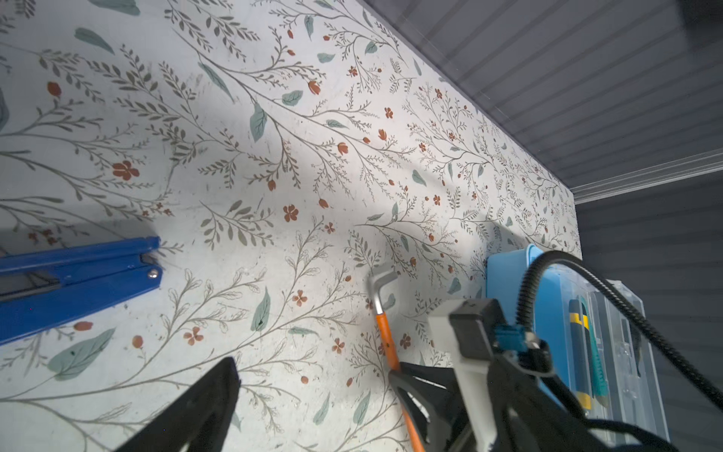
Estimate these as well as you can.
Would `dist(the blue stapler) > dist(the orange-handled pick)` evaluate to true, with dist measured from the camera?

no

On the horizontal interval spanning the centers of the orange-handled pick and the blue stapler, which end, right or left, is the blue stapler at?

left

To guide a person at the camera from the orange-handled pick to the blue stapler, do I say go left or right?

left

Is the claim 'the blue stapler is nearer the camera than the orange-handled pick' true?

yes

